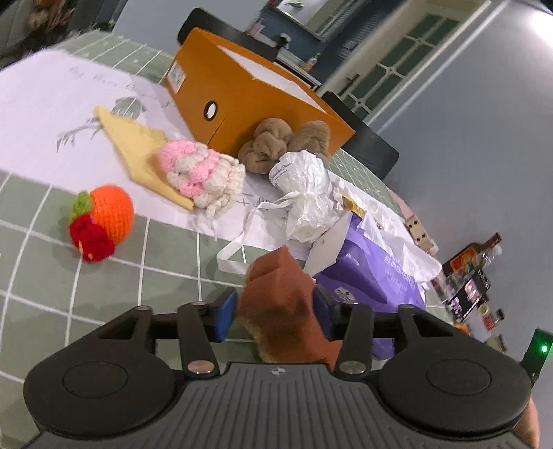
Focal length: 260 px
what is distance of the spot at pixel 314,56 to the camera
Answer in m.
Approximately 1.95 metres.

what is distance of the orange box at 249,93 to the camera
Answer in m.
Approximately 0.26 metres.

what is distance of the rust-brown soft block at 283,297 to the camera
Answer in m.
Approximately 0.13 metres.

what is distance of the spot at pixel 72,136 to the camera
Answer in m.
Approximately 0.18 metres.

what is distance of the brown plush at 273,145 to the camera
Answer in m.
Approximately 0.30 metres.

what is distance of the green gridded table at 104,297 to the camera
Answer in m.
Approximately 0.13 metres.

